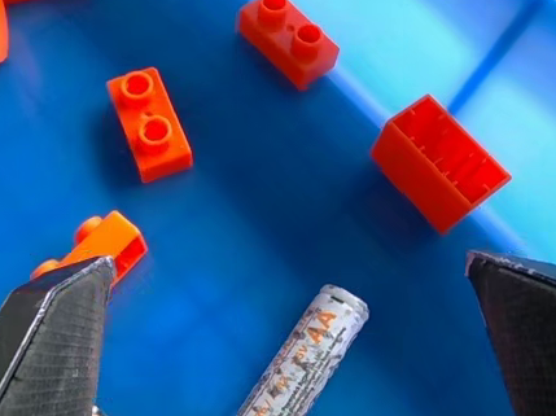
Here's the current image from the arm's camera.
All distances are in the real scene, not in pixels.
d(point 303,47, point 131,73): 5 centimetres
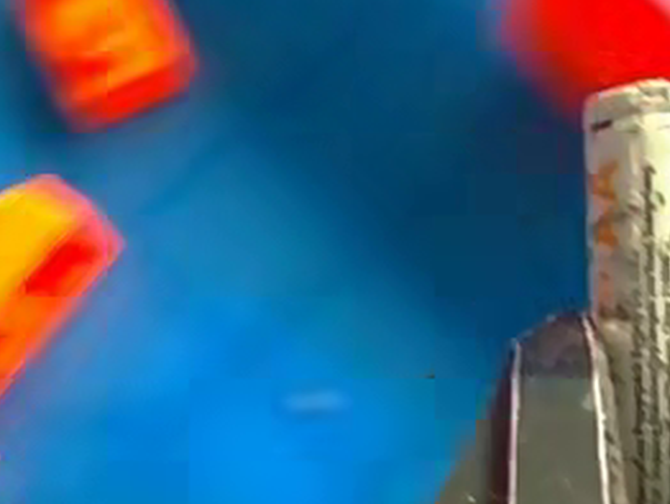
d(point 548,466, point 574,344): 2 centimetres
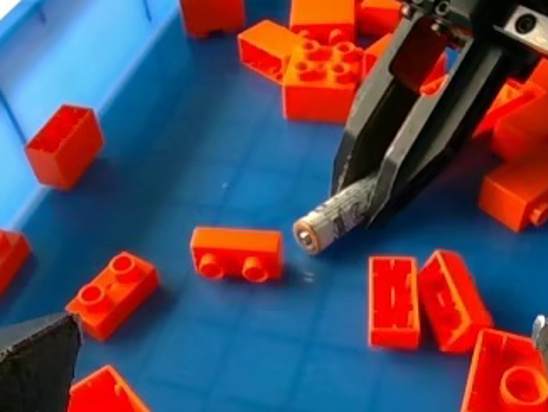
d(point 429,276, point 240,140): 10 centimetres
